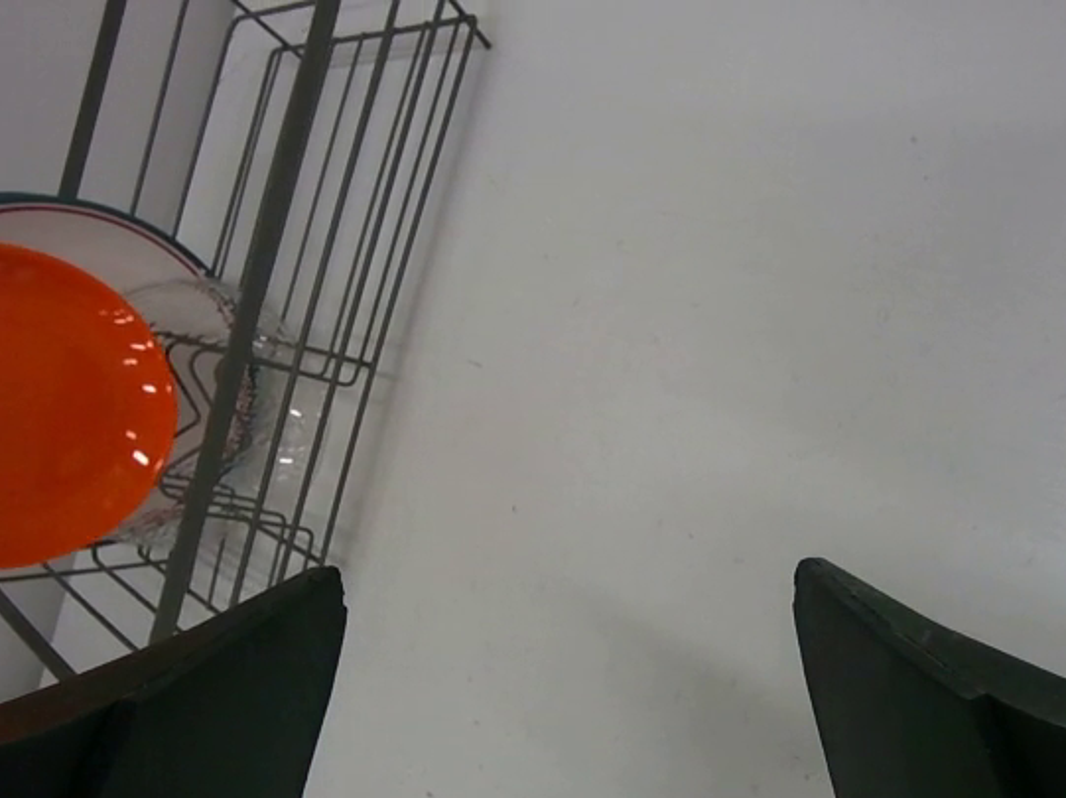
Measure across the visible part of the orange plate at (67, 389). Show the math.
True size ≈ 13.6 cm
Edge pixels: (68, 265), (68, 550)
Apparent size = 550 − 265 = 285 px
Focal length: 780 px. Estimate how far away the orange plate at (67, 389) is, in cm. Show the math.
Depth = focal length × true size ÷ apparent size = 780 × 13.6 ÷ 285 = 37.2 cm
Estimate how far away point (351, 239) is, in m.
0.470
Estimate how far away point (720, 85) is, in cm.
32.9
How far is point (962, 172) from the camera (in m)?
0.266
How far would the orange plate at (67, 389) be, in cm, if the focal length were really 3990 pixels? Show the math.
Depth = focal length × true size ÷ apparent size = 3990 × 13.6 ÷ 285 = 190.4 cm
